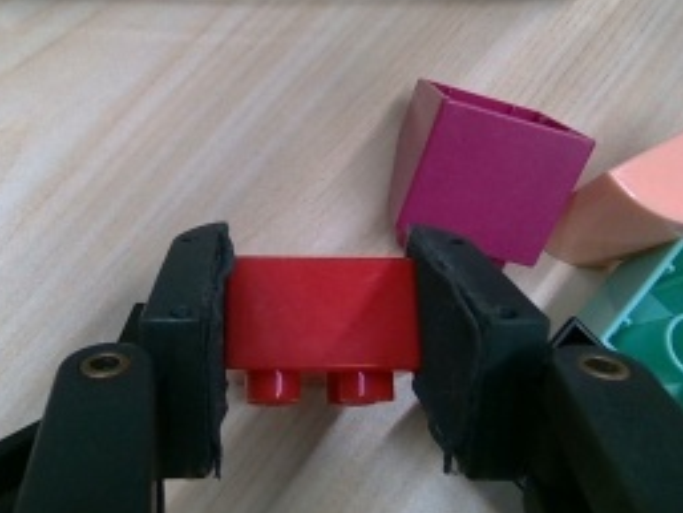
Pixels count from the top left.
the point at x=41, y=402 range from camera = 11 centimetres
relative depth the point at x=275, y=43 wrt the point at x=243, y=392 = 3 centimetres
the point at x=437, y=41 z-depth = 16 centimetres
